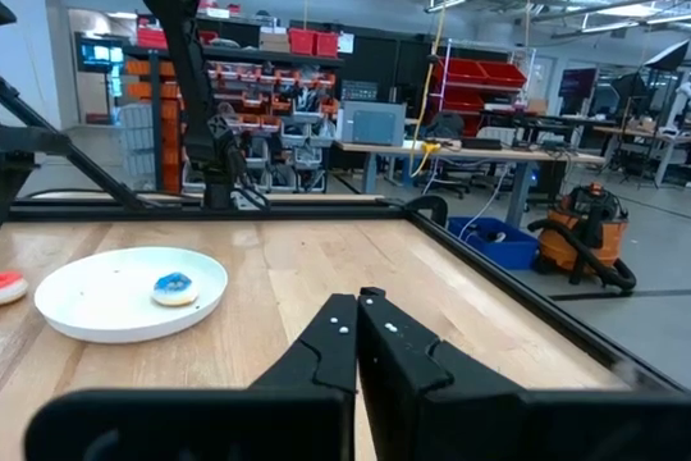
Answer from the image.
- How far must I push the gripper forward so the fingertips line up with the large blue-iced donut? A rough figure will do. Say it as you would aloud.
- Thirty centimetres.
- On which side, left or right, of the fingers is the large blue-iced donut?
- Left.
